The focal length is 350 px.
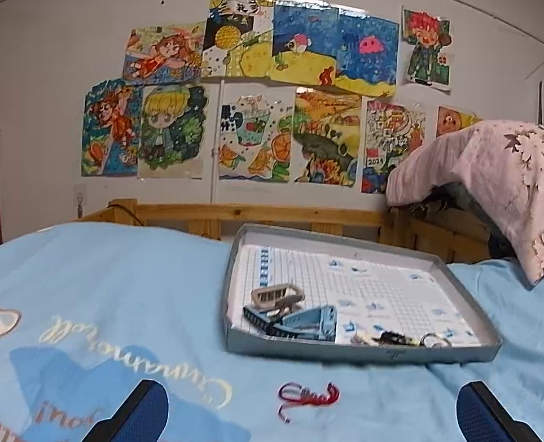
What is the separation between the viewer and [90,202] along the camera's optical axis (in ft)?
4.126

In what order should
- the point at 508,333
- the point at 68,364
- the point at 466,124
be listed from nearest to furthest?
the point at 68,364 < the point at 508,333 < the point at 466,124

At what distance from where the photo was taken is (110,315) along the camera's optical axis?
1.028 feet

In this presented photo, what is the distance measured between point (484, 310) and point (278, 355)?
340 mm

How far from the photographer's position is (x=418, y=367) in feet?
1.133

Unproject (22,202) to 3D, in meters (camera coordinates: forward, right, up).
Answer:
(1.230, -1.087, 0.138)

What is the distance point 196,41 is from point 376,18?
71.4 centimetres

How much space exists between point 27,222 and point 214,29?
1.086 metres

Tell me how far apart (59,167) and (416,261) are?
1335 millimetres

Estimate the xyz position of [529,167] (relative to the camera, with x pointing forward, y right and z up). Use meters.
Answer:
(0.599, 0.546, 0.143)

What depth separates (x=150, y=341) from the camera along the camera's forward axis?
0.314 meters

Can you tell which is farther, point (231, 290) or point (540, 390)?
point (231, 290)

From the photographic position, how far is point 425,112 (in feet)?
4.251

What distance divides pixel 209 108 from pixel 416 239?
0.911 metres

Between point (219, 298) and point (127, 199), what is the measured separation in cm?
98.5

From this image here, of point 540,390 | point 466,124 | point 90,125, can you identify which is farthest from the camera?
point 466,124

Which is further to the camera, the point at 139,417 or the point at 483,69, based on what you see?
the point at 483,69

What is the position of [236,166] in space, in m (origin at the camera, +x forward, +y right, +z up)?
(1.283, -0.134, 0.203)

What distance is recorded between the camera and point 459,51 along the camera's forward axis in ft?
4.128

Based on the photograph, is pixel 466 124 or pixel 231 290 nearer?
pixel 231 290

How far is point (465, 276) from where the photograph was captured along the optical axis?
1.831ft

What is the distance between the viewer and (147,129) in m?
1.233

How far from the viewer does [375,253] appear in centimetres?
57.5
